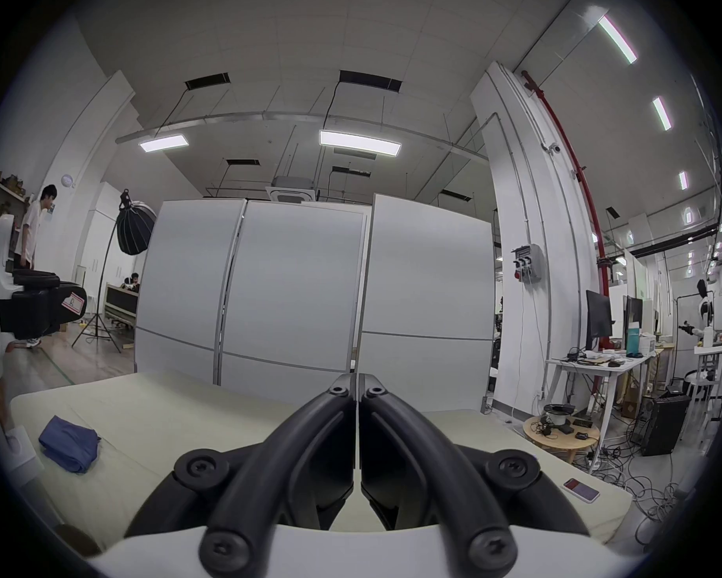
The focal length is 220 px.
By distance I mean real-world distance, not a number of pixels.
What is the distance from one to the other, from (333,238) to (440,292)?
0.93 meters

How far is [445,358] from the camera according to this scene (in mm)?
1627

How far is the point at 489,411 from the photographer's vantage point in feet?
6.99

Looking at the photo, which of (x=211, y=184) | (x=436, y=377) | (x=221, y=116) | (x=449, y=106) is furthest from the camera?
(x=211, y=184)

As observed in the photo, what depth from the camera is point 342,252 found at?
1.64m

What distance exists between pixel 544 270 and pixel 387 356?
6.082 ft

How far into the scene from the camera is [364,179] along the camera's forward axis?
6.86 meters

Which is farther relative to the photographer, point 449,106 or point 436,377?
point 449,106

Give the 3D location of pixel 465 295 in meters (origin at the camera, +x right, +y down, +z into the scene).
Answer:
(0.869, 0.058, 1.730)

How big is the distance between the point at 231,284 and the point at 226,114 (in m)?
3.92

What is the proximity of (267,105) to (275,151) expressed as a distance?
1.90 metres

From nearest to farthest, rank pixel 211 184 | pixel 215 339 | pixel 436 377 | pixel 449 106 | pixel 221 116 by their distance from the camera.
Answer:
pixel 215 339 < pixel 436 377 < pixel 221 116 < pixel 449 106 < pixel 211 184

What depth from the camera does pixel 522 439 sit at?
2.313ft

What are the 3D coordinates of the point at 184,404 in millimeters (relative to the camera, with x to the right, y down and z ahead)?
(-779, 517, 695)

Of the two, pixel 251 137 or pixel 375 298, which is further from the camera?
pixel 251 137

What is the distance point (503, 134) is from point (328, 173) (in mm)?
5607

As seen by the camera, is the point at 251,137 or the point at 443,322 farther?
the point at 251,137

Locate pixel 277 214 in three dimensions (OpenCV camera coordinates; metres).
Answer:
(-0.653, -0.581, 1.610)

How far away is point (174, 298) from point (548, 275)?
11.284 feet

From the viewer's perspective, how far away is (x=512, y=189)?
229.0cm

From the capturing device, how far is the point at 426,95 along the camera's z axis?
3330 millimetres

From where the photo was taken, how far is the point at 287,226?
160.8 cm

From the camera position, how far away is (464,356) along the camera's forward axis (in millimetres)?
1657
